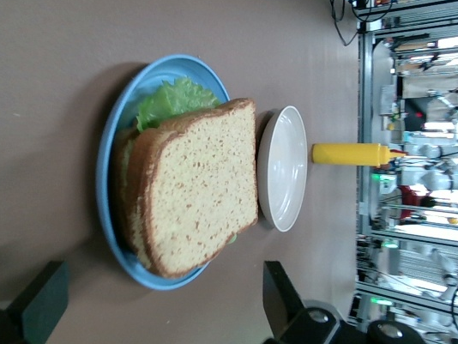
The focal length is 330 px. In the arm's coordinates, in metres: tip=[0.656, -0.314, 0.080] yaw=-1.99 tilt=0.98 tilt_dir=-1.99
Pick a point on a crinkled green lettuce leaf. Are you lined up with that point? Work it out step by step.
Crinkled green lettuce leaf: pixel (183, 97)
Going straight down, the gripper lands at: (53, 232)
Offset right in the picture ≈ 0.097 m
Offset up in the picture ≈ 0.089 m
Picture right, in the arm's axes = (cos(yaw), sin(yaw)) = (cos(-1.99), sin(-1.99)) = (-0.407, -0.913)
Picture up, in the arm's axes = (-sin(yaw), cos(yaw)) = (0.913, -0.407)
Move = offset right × picture right + offset up × picture up = 0.097 × (-0.407, -0.913) + 0.089 × (0.913, -0.407) = (0.042, -0.125) m
Goal = tip + move = (0.656, -0.314) + (0.042, -0.125) = (0.698, -0.439) m
Distance to move = √(0.042² + (-0.125)²) = 0.132 m
Lined up (within 0.02 m)? 0.132 ≥ 0.02, so no
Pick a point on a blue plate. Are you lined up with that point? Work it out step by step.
Blue plate: pixel (171, 67)
Going straight down, the gripper lands at: (53, 232)
Offset right in the picture ≈ 0.118 m
Offset up in the picture ≈ 0.117 m
Picture right, in the arm's axes = (cos(yaw), sin(yaw)) = (cos(-1.99), sin(-1.99)) = (-0.407, -0.913)
Picture up, in the arm's axes = (-sin(yaw), cos(yaw)) = (0.913, -0.407)
Move = offset right × picture right + offset up × picture up = 0.118 × (-0.407, -0.913) + 0.117 × (0.913, -0.407) = (0.059, -0.155) m
Goal = tip + move = (0.656, -0.314) + (0.059, -0.155) = (0.715, -0.469) m
Distance to move = √(0.059² + (-0.155)²) = 0.166 m
Lined up (within 0.02 m)? 0.166 ≥ 0.02, so no
